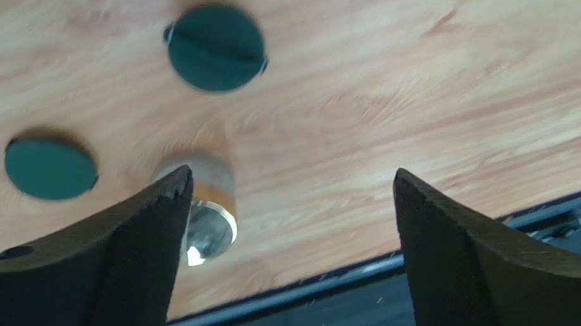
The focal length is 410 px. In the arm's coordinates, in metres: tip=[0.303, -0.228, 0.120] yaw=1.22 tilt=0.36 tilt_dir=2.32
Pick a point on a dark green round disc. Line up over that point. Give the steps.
Dark green round disc: pixel (50, 167)
Spot straight below the gripper: (263, 59)
Error right in the picture ≈ -0.131 m
Error up in the picture ≈ -0.060 m
Picture right, in the arm's axes = (cos(yaw), sin(yaw)) = (cos(1.22), sin(1.22)) = (0.344, 0.939)
Picture up, in the arm's axes = (-sin(yaw), cos(yaw)) = (-0.939, 0.344)
Move = error right × picture right + error up × picture up = -0.131 × (0.344, 0.939) + (-0.060) × (-0.939, 0.344) = (0.011, -0.144) m
Target = tip + move = (0.303, -0.228) + (0.011, -0.144) = (0.314, -0.372) m
Length of the move = √(0.011² + (-0.144)²) = 0.144 m
Lined up before the move (within 0.02 m)? 0.144 ≥ 0.02, so no
